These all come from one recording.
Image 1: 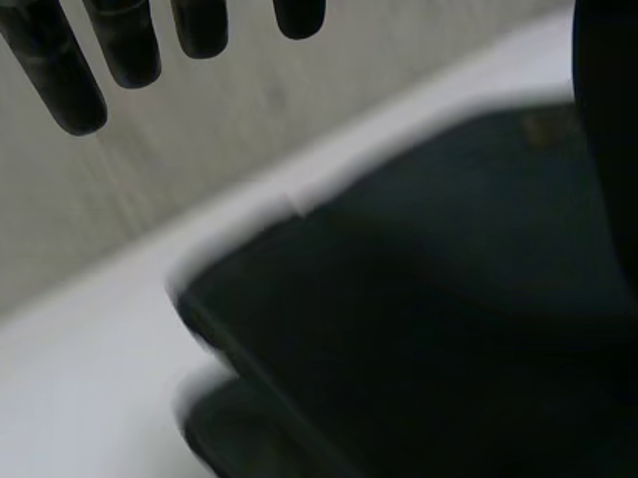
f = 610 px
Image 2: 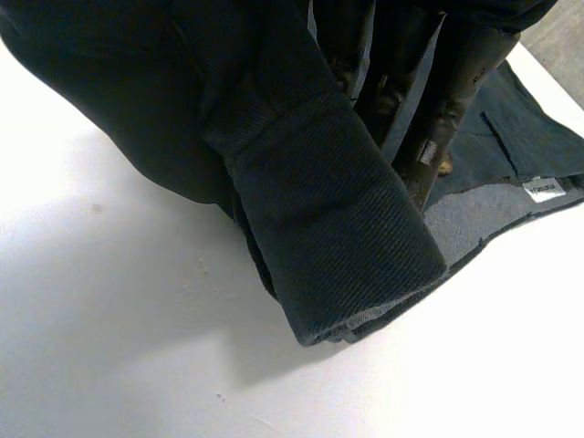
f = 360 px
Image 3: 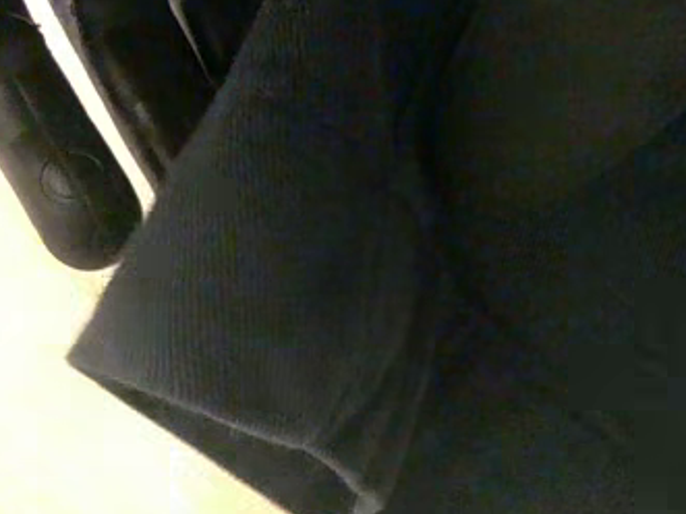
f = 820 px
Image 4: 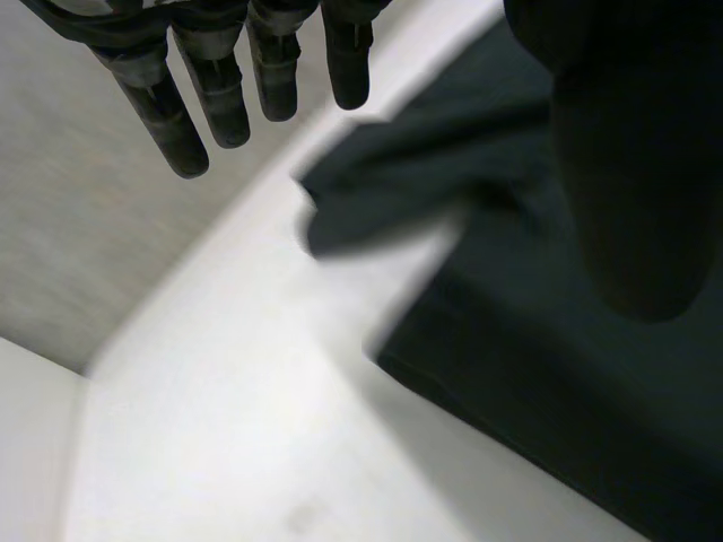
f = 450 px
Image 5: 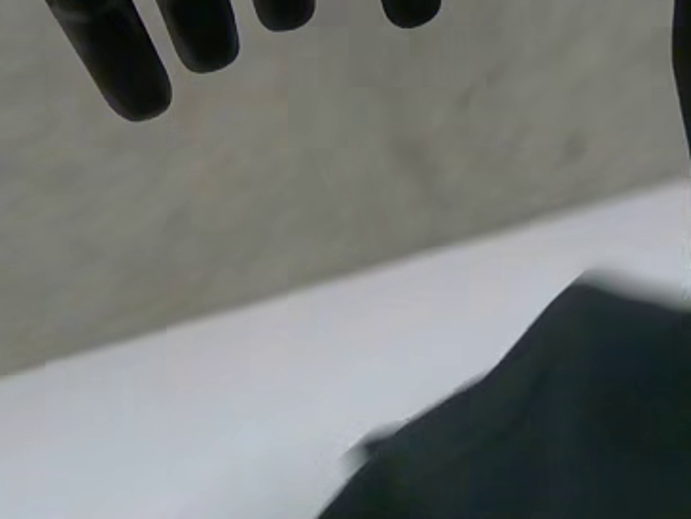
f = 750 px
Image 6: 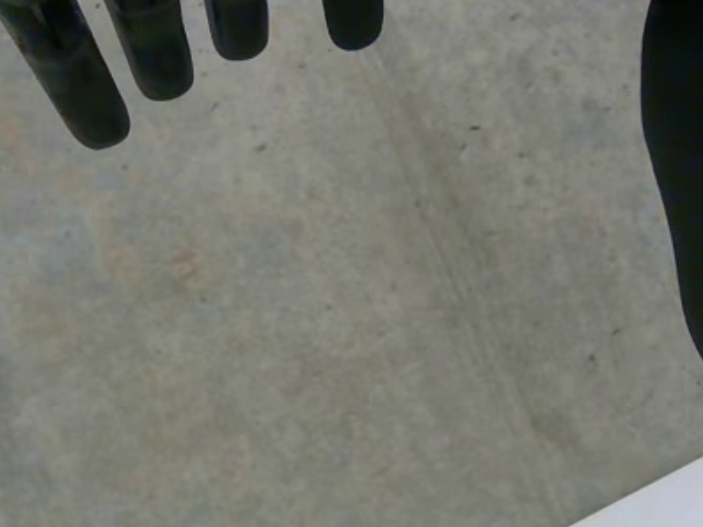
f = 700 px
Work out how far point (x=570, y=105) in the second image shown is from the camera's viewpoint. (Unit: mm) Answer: ~557 millimetres
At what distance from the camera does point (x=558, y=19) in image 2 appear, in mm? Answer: ~575 millimetres
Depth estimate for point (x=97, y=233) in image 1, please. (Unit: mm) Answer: ~636 millimetres
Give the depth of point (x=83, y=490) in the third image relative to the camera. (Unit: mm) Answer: ~571 millimetres
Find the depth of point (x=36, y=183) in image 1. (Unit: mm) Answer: ~603 millimetres
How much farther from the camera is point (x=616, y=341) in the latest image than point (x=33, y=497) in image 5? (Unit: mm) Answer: 189 millimetres
